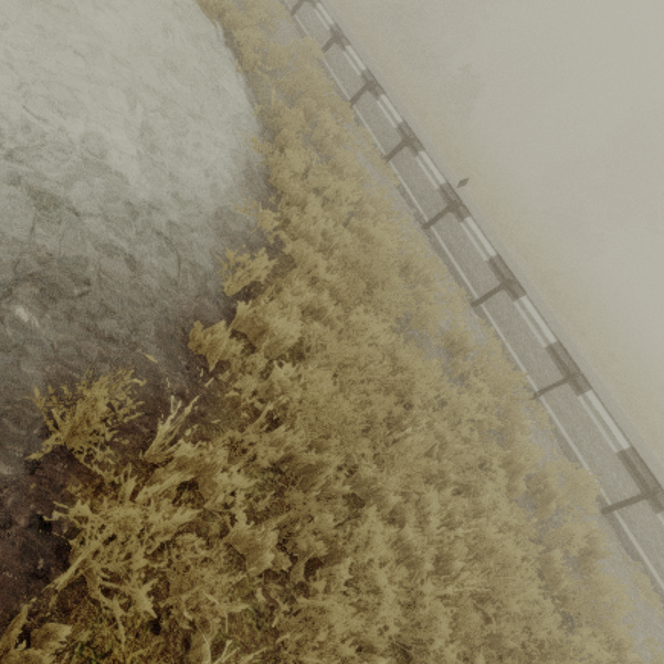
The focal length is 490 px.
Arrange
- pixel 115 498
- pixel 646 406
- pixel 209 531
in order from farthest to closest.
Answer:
pixel 646 406
pixel 209 531
pixel 115 498

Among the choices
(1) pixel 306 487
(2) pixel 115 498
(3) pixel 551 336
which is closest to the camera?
(2) pixel 115 498

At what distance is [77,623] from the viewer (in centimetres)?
245

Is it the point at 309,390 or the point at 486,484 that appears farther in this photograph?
the point at 486,484

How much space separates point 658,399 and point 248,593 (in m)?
24.2

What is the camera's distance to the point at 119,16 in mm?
6628

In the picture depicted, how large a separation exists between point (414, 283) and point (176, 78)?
4.82m

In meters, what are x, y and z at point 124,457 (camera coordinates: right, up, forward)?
(-1.28, -0.75, 3.05)

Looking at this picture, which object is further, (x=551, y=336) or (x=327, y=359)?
(x=551, y=336)

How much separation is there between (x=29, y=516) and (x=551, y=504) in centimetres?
594

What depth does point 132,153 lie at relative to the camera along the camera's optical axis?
4929 millimetres

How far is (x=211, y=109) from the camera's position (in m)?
6.90

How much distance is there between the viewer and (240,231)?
18.0 ft

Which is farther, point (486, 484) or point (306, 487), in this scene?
point (486, 484)

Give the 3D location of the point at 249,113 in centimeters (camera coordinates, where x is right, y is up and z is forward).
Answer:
(-137, 364, 772)

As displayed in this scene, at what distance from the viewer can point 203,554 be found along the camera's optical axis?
2.97 m

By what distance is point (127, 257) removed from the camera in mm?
4028

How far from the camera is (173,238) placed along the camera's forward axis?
4.59m

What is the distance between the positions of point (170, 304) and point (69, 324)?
913 mm

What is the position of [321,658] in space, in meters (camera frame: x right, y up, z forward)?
(-0.07, -1.92, 3.14)

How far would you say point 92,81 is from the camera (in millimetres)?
5146

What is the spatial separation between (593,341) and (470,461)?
16235 millimetres

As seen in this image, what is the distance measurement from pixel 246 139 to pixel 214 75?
1.77 metres
